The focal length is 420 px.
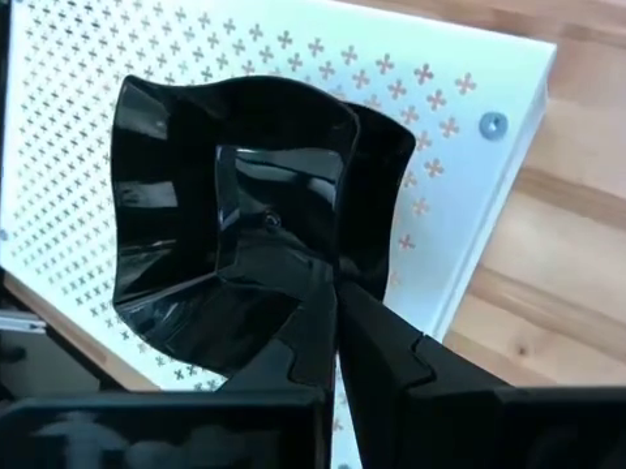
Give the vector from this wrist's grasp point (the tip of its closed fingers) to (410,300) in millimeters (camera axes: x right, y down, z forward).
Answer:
(31, 9, 67)

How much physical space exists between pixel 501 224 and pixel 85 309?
291mm

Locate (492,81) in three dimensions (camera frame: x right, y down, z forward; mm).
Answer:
(63, -54, 149)

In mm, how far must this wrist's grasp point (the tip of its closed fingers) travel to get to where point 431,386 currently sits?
49

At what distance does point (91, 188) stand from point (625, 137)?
0.33m

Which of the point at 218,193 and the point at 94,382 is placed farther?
the point at 94,382

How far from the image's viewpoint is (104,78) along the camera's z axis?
24.2 cm

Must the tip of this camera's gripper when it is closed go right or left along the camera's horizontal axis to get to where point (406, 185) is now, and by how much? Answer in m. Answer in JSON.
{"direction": "right", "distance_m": 0.028}

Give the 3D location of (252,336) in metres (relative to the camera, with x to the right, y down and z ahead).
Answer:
(-0.020, 0.034, 0.140)

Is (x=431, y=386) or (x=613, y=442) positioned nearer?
(x=613, y=442)

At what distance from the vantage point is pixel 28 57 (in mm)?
272

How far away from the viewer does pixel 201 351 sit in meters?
0.14

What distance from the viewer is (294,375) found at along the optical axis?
6.2 cm

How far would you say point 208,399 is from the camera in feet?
0.11

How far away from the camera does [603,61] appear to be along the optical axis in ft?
0.84

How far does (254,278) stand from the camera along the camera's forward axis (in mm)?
152

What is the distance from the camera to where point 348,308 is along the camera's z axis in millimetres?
93

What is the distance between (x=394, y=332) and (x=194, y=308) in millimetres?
91

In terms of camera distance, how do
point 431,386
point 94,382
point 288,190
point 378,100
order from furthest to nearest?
point 94,382
point 378,100
point 288,190
point 431,386

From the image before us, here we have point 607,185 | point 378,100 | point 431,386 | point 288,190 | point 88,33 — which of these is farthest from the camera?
point 607,185

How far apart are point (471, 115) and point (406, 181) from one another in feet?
0.11

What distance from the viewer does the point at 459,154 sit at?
0.16 metres

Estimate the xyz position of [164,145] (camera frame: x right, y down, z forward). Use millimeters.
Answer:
(-53, -32, 151)

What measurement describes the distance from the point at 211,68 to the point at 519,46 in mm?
135

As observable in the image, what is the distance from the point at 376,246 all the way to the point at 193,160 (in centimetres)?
7.3

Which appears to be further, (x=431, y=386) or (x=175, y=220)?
(x=175, y=220)

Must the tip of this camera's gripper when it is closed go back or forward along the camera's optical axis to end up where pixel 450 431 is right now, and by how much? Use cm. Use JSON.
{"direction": "back", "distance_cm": 6.0}
